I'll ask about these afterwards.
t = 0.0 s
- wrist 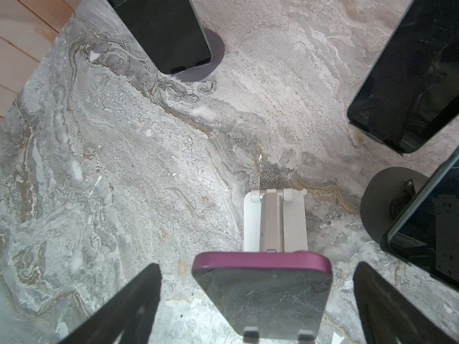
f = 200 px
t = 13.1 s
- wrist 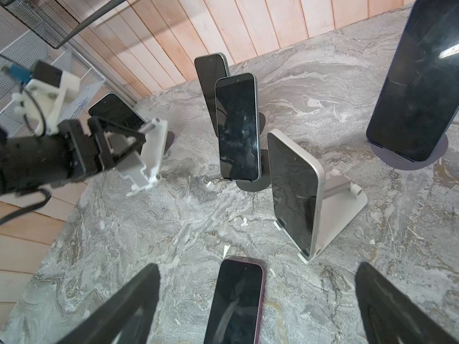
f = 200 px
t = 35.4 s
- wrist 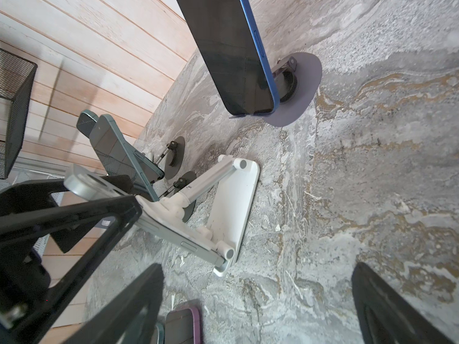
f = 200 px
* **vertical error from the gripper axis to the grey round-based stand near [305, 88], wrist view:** 5.1 centimetres up
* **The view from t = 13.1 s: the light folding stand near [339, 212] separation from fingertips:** 20.8 centimetres
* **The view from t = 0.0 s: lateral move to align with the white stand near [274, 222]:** 1.8 centimetres to the right
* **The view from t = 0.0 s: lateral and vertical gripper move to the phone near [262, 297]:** 0.4 centimetres to the right; 3.2 centimetres down
